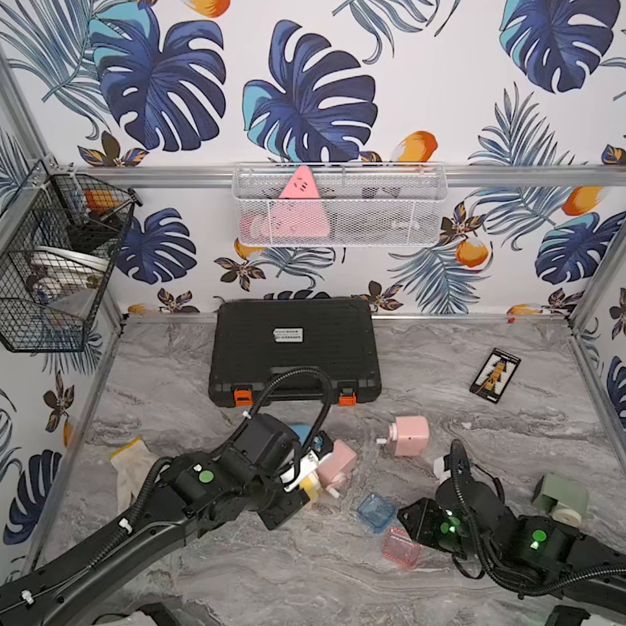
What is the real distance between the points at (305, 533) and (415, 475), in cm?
25.0
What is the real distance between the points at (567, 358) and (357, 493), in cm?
63.2
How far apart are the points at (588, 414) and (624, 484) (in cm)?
16.5
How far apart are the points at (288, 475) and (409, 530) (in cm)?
21.3
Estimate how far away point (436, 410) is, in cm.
107.2
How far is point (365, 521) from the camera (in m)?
0.90
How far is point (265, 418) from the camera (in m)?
0.60
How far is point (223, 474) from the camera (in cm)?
54.7
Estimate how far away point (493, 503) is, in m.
0.60
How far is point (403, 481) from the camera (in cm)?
96.2
